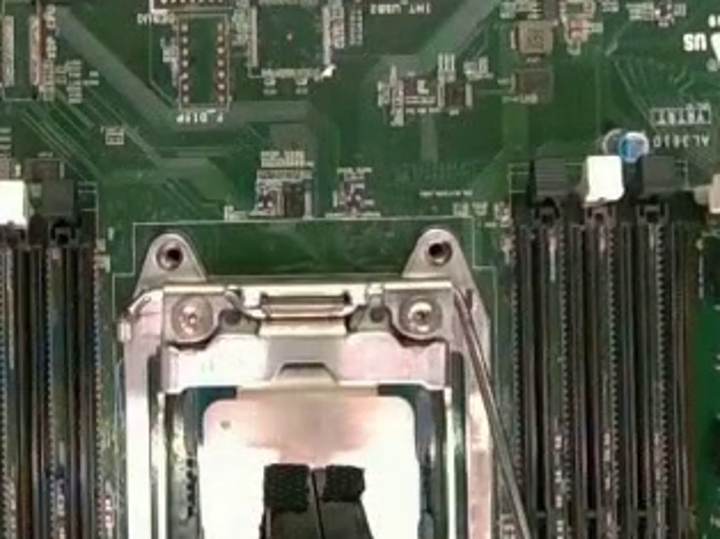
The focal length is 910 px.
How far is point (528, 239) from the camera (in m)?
0.186
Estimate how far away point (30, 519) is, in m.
0.189
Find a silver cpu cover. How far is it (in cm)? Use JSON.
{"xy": [294, 319], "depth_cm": 18.4}
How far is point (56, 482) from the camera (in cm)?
18.9
